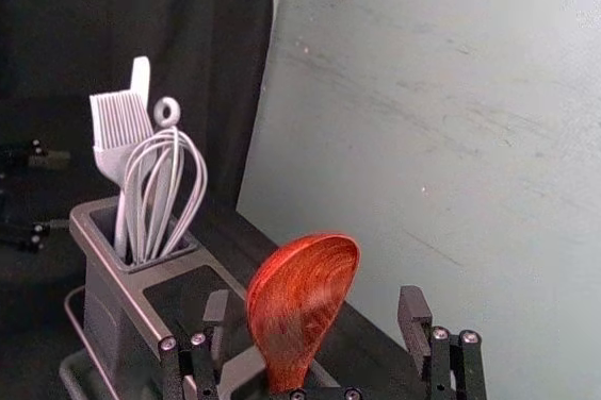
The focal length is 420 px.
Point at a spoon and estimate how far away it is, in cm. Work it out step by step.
Pixel: (299, 300)
Edges: (264, 356), (327, 233)
Span in the image = √((327 - 264)² + (356 - 233)²) = 138 px
Real span ≈ 6.3 cm
Depth = focal length · real span / span in the image = 420 · 6.3 / 138 = 19.2 cm
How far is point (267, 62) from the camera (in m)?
0.916
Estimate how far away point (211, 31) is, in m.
0.842
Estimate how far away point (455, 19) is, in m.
0.642
